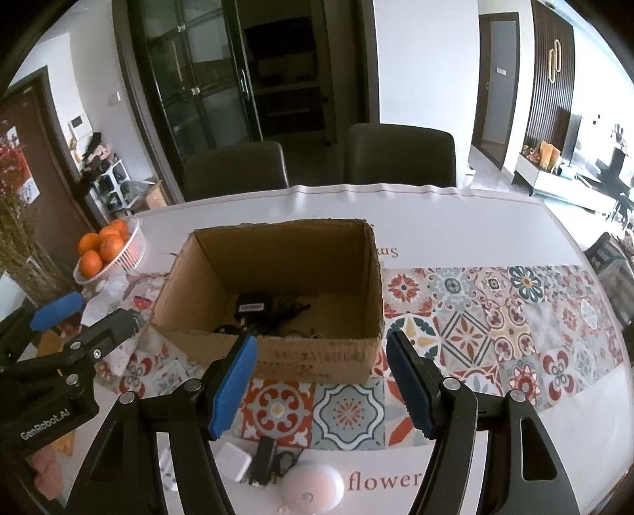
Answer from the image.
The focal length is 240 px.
Prompt: camera-to-white oval dining table @ <456, 206> minus camera-to-point at <254, 300>, in inches?
Response: 6.8 inches.

Prompt: Which is at less depth: the point at <484, 144> or the point at <300, 85>?
Response: The point at <300, 85>.

Prompt: Depth of the open brown cardboard box @ <274, 258> from the viewer, in inches?
Response: 12.6 inches.

Prompt: The point at <377, 285> further away than the point at <280, 112>? Yes or no?
Response: No.

Prompt: Of the point at <260, 434> and the point at <525, 249>, which one is farther from the camera?
Response: The point at <525, 249>.

